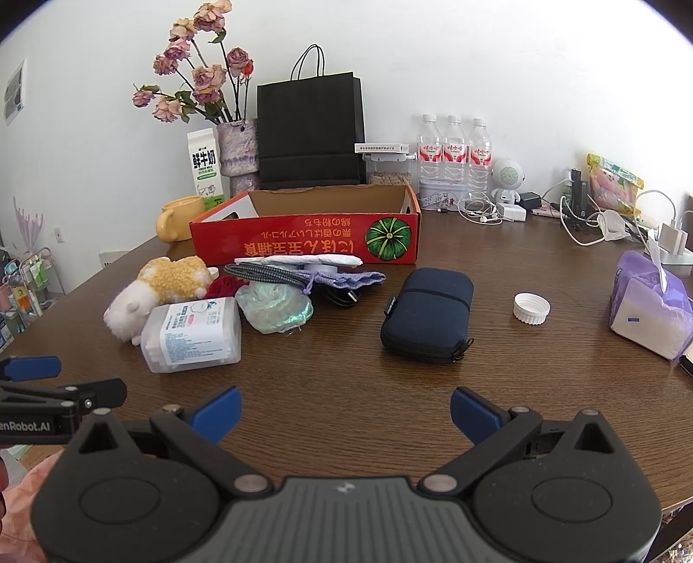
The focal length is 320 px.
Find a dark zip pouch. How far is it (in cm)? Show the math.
Location: (427, 321)
Edge pixels: (386, 308), (468, 320)
Apparent size = √((468 − 386)² + (320 − 308)²) = 83 px
True size ≈ 7.3 cm
Depth = focal length × true size / apparent size = 320 × 7.3 / 83 = 28.1 cm
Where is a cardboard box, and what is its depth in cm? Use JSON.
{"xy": [371, 223], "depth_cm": 39.6}
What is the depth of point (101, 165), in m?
0.91
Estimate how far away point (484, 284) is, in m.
0.37
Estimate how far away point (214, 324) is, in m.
0.24
